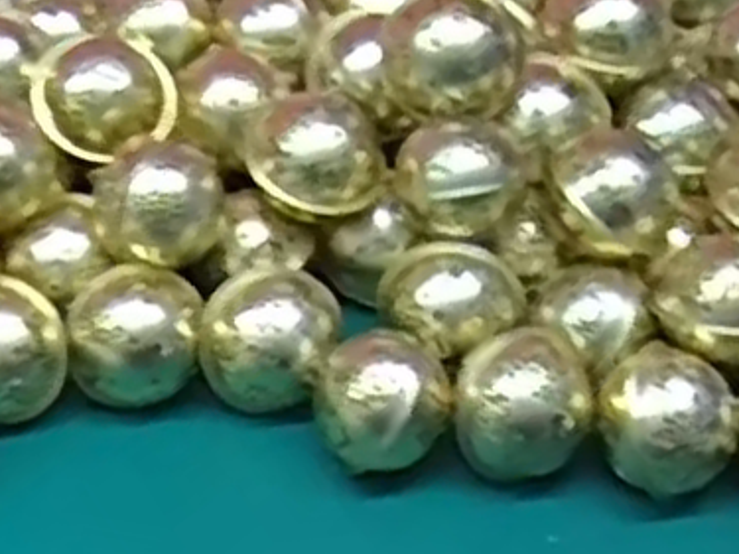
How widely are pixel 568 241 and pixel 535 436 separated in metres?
0.114

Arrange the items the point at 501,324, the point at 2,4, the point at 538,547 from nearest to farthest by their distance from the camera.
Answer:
the point at 538,547, the point at 501,324, the point at 2,4

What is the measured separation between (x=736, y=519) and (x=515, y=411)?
103 millimetres

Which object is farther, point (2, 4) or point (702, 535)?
point (2, 4)

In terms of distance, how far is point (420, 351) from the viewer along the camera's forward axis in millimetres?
578

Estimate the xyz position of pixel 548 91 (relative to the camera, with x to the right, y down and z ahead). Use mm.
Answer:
(85, -88, 679)

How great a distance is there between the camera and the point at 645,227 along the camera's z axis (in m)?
0.629

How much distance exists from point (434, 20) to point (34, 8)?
0.241m

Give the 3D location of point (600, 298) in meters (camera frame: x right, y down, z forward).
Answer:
(0.100, 0.009, 0.624)

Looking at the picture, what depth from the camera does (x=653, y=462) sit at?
575 mm

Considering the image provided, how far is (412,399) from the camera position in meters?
0.572

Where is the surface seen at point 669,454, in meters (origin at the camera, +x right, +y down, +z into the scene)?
(0.119, 0.070, 0.572)

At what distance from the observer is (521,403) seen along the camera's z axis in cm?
57.2

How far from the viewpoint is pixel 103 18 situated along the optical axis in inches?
30.18

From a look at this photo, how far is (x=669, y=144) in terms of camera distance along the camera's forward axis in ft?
2.303

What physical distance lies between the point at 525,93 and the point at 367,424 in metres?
0.196

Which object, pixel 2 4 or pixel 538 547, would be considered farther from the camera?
pixel 2 4

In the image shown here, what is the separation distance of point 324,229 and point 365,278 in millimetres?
30

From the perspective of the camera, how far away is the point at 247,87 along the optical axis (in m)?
0.671

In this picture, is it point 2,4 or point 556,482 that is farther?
point 2,4

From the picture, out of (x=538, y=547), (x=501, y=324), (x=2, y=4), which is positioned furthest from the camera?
(x=2, y=4)

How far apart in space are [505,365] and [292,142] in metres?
0.139

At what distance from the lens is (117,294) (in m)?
0.600
